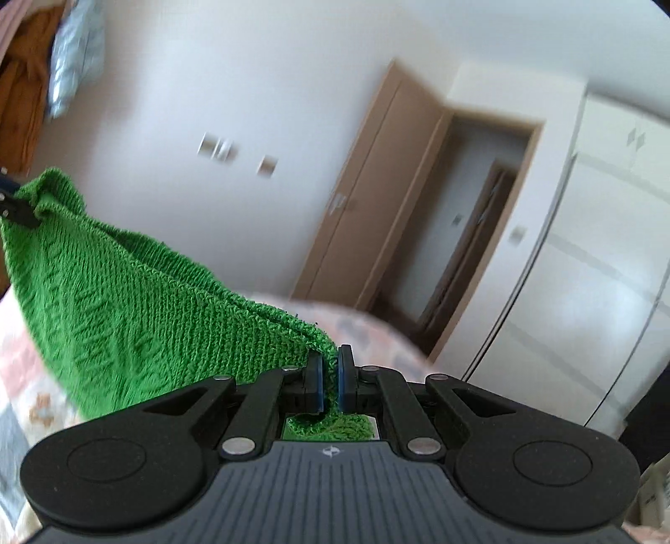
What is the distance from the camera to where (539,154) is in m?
1.533

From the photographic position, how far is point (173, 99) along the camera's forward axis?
122.0 cm

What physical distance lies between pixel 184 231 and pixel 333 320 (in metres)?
1.013

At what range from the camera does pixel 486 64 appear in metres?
1.770

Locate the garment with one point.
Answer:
(126, 318)

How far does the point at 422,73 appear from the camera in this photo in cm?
178.9

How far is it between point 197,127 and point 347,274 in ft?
4.533

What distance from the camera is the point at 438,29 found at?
5.339 ft

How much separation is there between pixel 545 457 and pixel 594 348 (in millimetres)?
1856

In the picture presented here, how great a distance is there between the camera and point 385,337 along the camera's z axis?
128.0 centimetres

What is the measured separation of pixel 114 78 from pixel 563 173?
252.7 centimetres

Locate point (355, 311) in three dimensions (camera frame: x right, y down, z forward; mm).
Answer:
(170, 215, 2453)

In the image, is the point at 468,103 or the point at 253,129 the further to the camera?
the point at 468,103

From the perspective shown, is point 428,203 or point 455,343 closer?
point 455,343

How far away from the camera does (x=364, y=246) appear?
7.080 ft

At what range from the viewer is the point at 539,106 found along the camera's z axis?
4.893ft

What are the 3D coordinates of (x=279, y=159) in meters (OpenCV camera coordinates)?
(-0.313, -0.707, 1.667)

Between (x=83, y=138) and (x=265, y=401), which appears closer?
(x=265, y=401)
